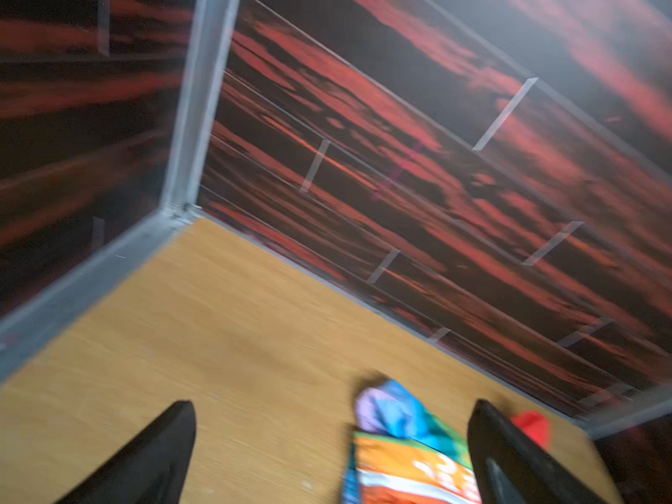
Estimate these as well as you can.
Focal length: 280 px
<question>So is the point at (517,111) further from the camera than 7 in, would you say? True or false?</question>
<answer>true</answer>
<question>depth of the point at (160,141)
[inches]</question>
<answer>19.8 in or so.</answer>
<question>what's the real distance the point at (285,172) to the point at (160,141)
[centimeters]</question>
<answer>That's roughly 22.8 cm.</answer>
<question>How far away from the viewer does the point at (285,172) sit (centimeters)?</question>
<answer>Looks like 56.7 cm.</answer>
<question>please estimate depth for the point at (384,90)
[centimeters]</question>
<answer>I'd estimate 46.5 cm.</answer>
